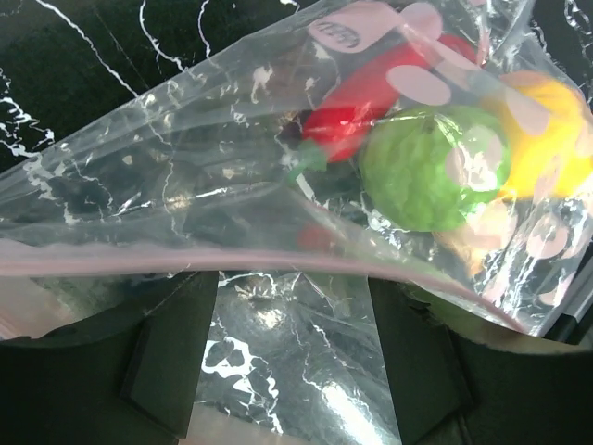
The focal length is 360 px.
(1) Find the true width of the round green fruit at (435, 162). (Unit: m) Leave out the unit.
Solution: 0.089
